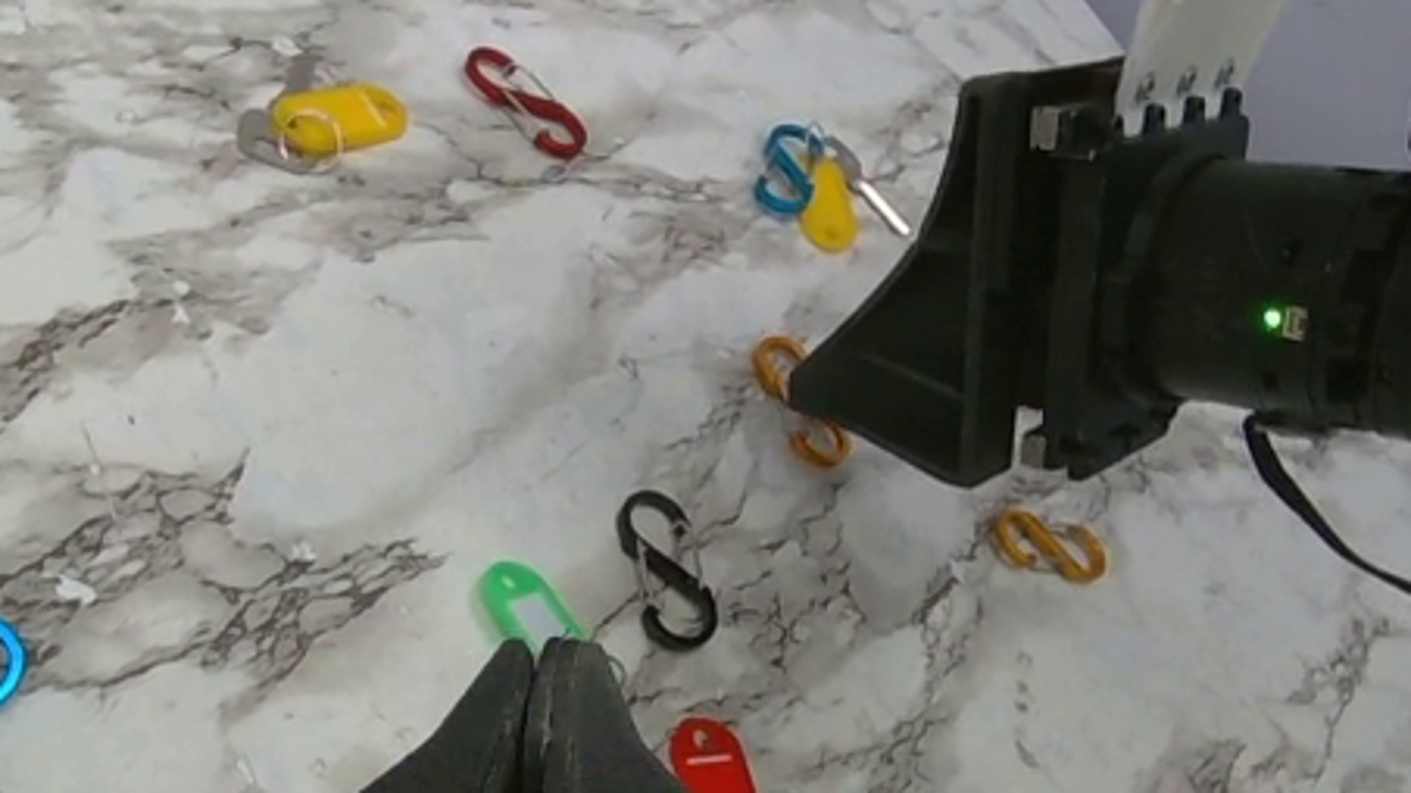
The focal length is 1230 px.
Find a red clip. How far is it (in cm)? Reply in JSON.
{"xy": [516, 92], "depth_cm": 42.8}
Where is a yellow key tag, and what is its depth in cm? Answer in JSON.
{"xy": [351, 117], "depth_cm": 38.7}
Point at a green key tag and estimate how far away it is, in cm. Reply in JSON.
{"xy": [522, 610], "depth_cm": 32.6}
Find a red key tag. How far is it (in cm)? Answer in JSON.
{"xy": [710, 763], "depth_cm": 33.2}
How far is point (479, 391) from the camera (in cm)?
36.3
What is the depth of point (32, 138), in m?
0.34
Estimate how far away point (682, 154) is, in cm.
46.3
